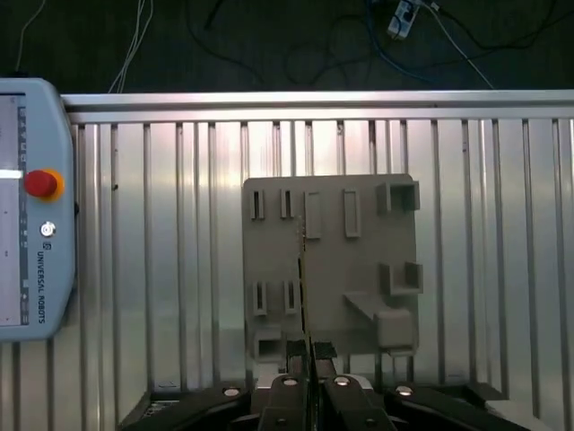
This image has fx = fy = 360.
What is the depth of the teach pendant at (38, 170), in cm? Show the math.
Real size ≈ 29.0 cm
Edge pixels: (38, 79), (38, 338)
Size in pixels = 338 − 79 = 259 px
Depth = focal length × real size ÷ size in pixels = 360 × 29.0 ÷ 259 = 40.3 cm
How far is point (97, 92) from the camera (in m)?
1.278
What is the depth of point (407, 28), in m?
1.290
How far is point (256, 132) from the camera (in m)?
0.438
